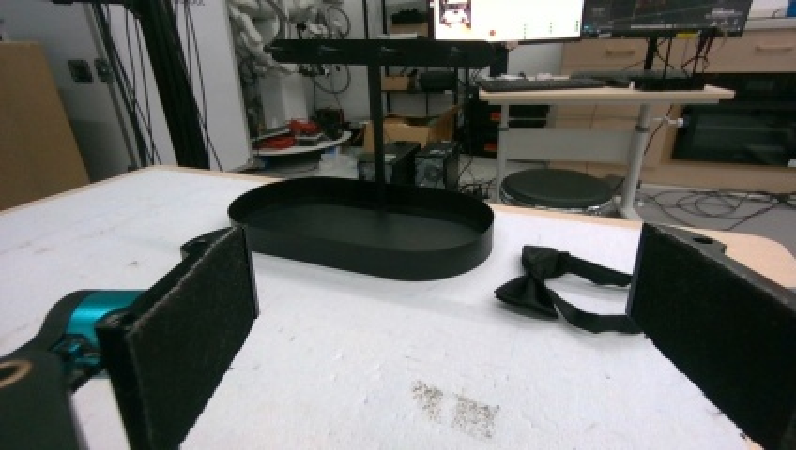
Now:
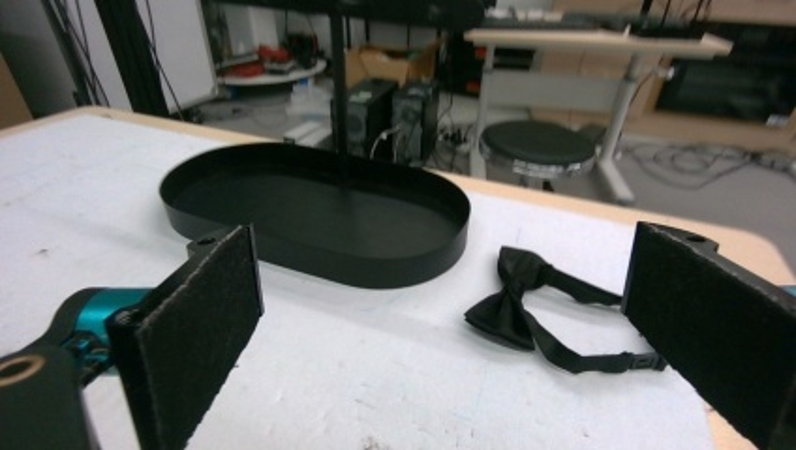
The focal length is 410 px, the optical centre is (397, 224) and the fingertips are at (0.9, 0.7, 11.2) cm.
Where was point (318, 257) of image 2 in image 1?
[364, 255]
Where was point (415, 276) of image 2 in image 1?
[449, 269]
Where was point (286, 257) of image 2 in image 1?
[335, 260]
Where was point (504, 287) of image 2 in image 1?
[527, 271]
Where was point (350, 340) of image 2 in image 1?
[396, 316]
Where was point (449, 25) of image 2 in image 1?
[466, 63]
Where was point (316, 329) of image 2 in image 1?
[366, 309]
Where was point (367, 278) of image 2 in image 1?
[406, 271]
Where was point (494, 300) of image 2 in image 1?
[519, 282]
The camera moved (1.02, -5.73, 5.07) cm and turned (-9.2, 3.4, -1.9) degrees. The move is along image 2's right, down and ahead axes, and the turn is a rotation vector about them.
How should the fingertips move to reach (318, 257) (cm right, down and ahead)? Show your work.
Same point in image 1: (364, 255)
Lens distortion: small
Corrected for the turn = (364, 255) rotated by (9.2, -3.4, 1.9) degrees = (339, 187)
Parallax in y = 187 - 257 = -70 px
Pixels from centre = 187 - 224 = -37 px
Depth = (focal length * move down - pixels from centre * move ahead) / parallax = (410 * (-5.73) - (-37) * 5.07) / (-70) = (-2349.3 - (-187.59)) / (-70) = -2161.71 / (-70) = 30.9 cm
Right of the camera = (x - centre x) * depth / focal length = (318 - 397) * 30.9 / 410 = -6.0 cm
Down from the camera = (y - centre y) * depth / focal length = (257 - 224) * 30.9 / 410 = 2.5 cm
From the fingertips = (right, down, depth) - fingertips = (-6.0, 2.5, 30.9) - (0.9, 0.7, 11.2) = (-6.9, 1.8, 19.7) cm
Would closing now pinch that exact spot? no
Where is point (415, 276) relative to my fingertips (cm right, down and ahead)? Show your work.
Same point in image 1: (449, 269)
Lens distortion: small
Corrected for the turn = (449, 269) rotated by (9.2, -3.4, 1.9) degrees = (424, 204)
Parallax in y = 204 - 276 = -72 px
Pixels from centre = 204 - 224 = -20 px
Depth = (focal length * move down - pixels from centre * move ahead) / parallax = (410 * (-5.73) - (-20) * 5.07) / (-72) = (-2349.3 - (-101.4)) / (-72) = -2247.9 / (-72) = 31.2 cm
Right of the camera = (x - centre x) * depth / focal length = (415 - 397) * 31.2 / 410 = 1.4 cm
Down from the camera = (y - centre y) * depth / focal length = (276 - 224) * 31.2 / 410 = 4.0 cm
From the fingertips = (right, down, depth) - fingertips = (1.4, 4.0, 31.2) - (0.9, 0.7, 11.2) = (0.5, 3.3, 20.0) cm
Would closing now pinch that exact spot? no
